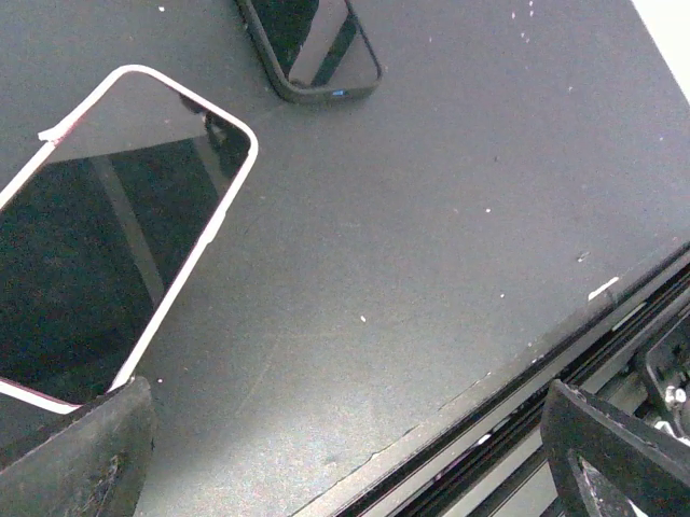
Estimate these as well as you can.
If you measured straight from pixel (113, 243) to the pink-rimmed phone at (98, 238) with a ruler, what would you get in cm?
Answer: 0.6
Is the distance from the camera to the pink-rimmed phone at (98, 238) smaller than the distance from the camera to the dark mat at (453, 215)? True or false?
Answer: true
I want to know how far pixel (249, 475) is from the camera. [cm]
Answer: 18.2
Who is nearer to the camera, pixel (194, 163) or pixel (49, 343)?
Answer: pixel (49, 343)
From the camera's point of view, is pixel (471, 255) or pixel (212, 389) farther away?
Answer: pixel (471, 255)
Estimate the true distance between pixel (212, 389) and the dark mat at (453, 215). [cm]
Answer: 18.2
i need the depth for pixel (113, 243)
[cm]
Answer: 17.6
